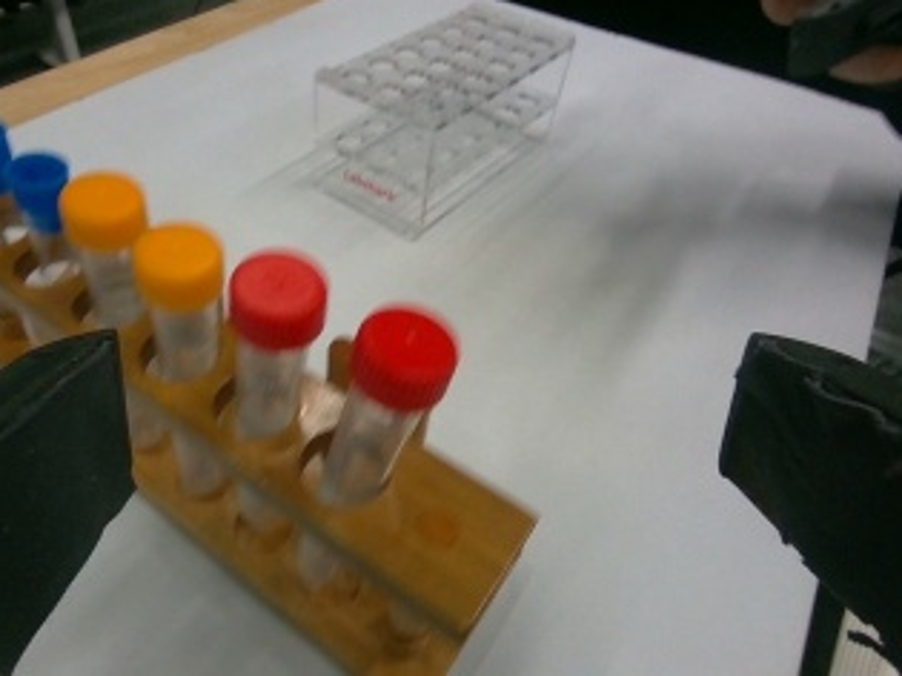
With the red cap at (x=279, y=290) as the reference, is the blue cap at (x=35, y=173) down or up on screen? Up.
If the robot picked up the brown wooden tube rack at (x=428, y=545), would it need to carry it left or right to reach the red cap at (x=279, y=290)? Left.
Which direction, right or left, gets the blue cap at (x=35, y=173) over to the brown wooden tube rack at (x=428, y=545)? Right.
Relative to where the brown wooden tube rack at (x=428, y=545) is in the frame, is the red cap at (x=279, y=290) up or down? Up.
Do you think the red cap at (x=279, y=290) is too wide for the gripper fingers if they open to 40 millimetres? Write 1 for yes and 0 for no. 0
